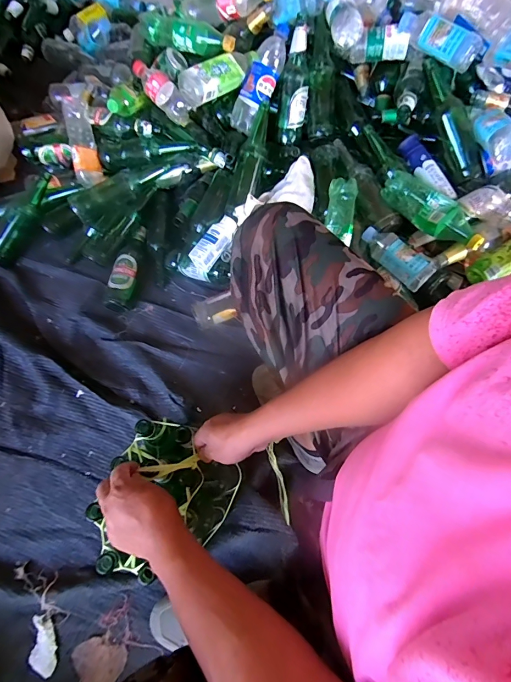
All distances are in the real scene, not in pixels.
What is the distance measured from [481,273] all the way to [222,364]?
59.2cm

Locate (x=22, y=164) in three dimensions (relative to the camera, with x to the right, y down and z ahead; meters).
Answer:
(-0.682, -0.515, 1.090)

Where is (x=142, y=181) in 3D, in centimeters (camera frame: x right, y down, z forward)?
(-28.1, -39.3, 92.2)

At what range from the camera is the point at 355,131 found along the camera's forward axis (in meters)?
0.890

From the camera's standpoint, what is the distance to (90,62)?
111.6 cm

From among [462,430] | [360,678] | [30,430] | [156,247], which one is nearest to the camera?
[462,430]

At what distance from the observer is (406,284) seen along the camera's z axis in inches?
32.04

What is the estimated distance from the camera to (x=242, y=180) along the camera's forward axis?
87.7 cm

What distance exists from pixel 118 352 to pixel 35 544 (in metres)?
0.432

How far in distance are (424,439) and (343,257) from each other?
9.87 inches

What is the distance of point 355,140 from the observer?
2.939ft

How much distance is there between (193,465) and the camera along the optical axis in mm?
579

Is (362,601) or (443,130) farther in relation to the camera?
(443,130)

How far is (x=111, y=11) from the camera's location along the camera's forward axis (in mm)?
1215

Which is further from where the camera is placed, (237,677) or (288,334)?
(288,334)

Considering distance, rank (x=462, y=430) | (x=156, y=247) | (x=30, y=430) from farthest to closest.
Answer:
(x=156, y=247), (x=30, y=430), (x=462, y=430)

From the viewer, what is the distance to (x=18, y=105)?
115.7 cm

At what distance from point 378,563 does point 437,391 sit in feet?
0.445

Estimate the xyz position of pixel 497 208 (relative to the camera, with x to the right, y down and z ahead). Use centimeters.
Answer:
(48.0, -26.2, 74.0)

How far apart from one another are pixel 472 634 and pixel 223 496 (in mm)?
617

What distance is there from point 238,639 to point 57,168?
1.137 metres

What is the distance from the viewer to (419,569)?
0.800 ft

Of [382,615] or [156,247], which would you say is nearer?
[382,615]
